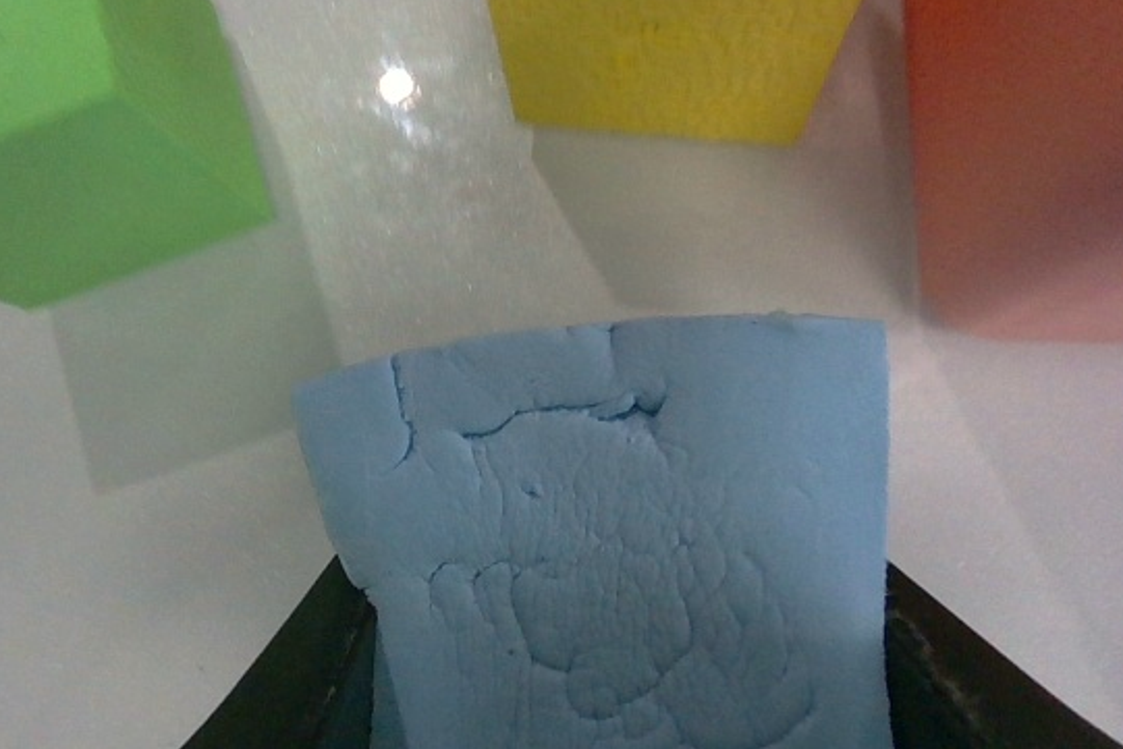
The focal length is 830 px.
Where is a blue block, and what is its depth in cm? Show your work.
Pixel: (615, 594)
Edge pixels: (353, 582), (886, 564)
Size in the image = sqrt((886 - 353)^2 + (582 - 564)^2) = 533 px
Actual size ≈ 5.0 cm
Distance = focal length * actual size / size in the image = 830 * 5.0 / 533 = 7.8 cm
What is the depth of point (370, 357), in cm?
18.3
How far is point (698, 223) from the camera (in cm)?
17.8
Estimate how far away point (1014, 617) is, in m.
0.153
